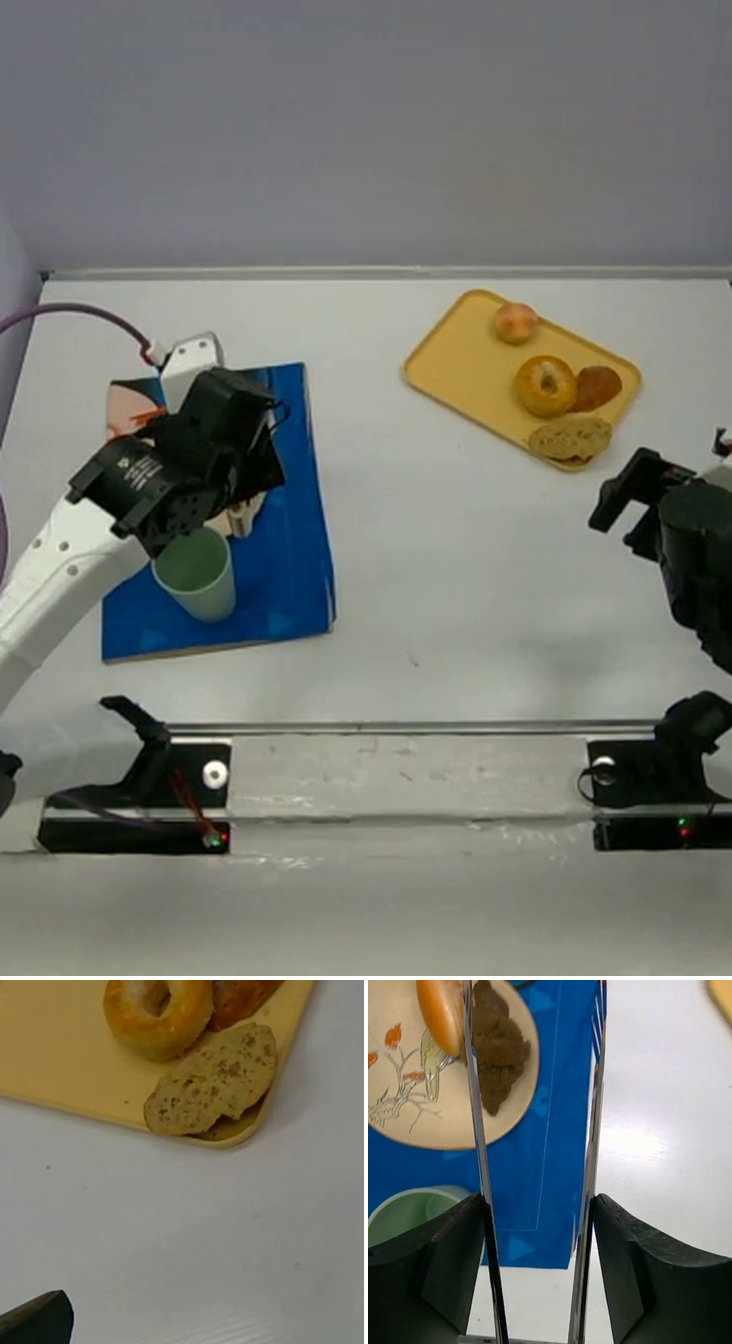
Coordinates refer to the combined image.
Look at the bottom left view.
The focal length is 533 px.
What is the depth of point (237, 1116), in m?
0.34
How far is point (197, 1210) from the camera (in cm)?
37.2
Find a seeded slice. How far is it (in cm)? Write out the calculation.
Position in the image: (211, 1081)
Opposite edges: (160, 1132), (273, 1036)
Apparent span = sqrt((273 - 160)^2 + (1132 - 1036)^2) = 148 px
Real span: about 10.1 cm
Depth = focal length * real span / apparent span = 533 * 10.1 / 148 = 36.4 cm
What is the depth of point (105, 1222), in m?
0.39
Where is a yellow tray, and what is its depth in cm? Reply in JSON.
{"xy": [22, 1041], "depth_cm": 46.1}
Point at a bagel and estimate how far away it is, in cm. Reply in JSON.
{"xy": [157, 999], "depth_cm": 39.8}
